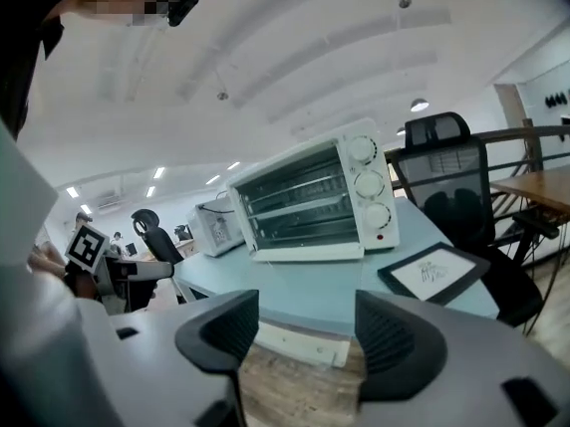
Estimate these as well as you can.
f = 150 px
Prompt: With the gripper opened to 10cm, will the oven fit between the fingers?
Response: no

